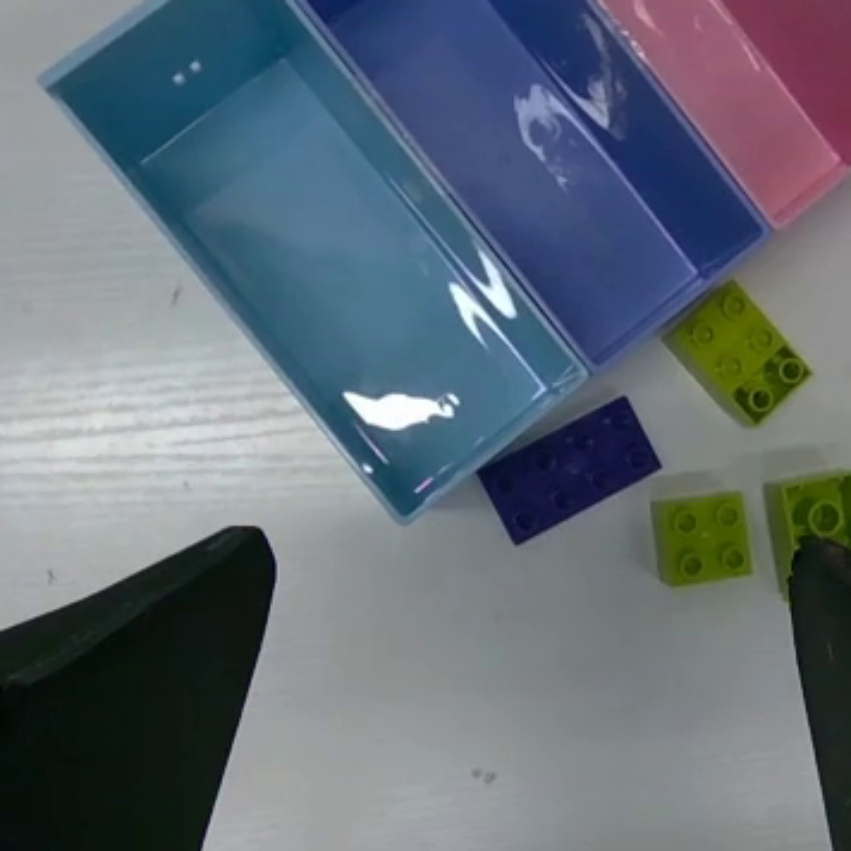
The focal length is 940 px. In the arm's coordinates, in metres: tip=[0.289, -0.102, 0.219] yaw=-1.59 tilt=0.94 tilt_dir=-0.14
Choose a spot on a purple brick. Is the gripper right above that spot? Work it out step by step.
Purple brick: at (539, 486)
Spot straight below the gripper: (457, 518)
Offset right in the image: about 0.029 m
Offset up in the image: about 0.012 m
Image right, in the arm's axes = (cos(yaw), sin(yaw)) = (cos(-1.59), sin(-1.59)) = (-0.019, -1.000)
Image up, in the arm's axes = (-sin(yaw), cos(yaw)) = (1.000, -0.019)
Move = offset right * image right + offset up * image up = 0.029 * (-0.019, -1.000) + 0.012 * (1.000, -0.019) = (0.011, -0.029) m
New position = tip + move = (0.289, -0.102) + (0.011, -0.029) = (0.300, -0.131) m
Distance to move = sqrt(0.011^2 + (-0.029)^2) = 0.031 m
Lined up (within 0.02 m)? 0.031 >= 0.02, so no
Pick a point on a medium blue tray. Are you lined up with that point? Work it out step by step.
Medium blue tray: at (230, 118)
Spot straight below the gripper: (457, 518)
Offset right in the image: about -0.085 m
Offset up in the image: about 0.145 m
Image right, in the arm's axes = (cos(yaw), sin(yaw)) = (cos(-1.59), sin(-1.59)) = (-0.019, -1.000)
Image up, in the arm's axes = (-sin(yaw), cos(yaw)) = (1.000, -0.019)
Move = offset right * image right + offset up * image up = -0.085 * (-0.019, -1.000) + 0.145 * (1.000, -0.019) = (0.147, 0.082) m
New position = tip + move = (0.289, -0.102) + (0.147, 0.082) = (0.436, -0.020) m
Distance to move = sqrt(0.147^2 + 0.082^2) = 0.168 m
Lined up (within 0.02 m)? 0.168 >= 0.02, so no
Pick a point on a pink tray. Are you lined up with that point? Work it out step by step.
Pink tray: at (804, 3)
Spot straight below the gripper: (457, 518)
Offset right in the image: about 0.117 m
Offset up in the image: about 0.181 m
Image right, in the arm's axes = (cos(yaw), sin(yaw)) = (cos(-1.59), sin(-1.59)) = (-0.019, -1.000)
Image up, in the arm's axes = (-sin(yaw), cos(yaw)) = (1.000, -0.019)
Move = offset right * image right + offset up * image up = 0.117 * (-0.019, -1.000) + 0.181 * (1.000, -0.019) = (0.179, -0.120) m
New position = tip + move = (0.289, -0.102) + (0.179, -0.120) = (0.468, -0.222) m
Distance to move = sqrt(0.179^2 + (-0.120)^2) = 0.216 m
Lined up (within 0.02 m)? 0.216 >= 0.02, so no
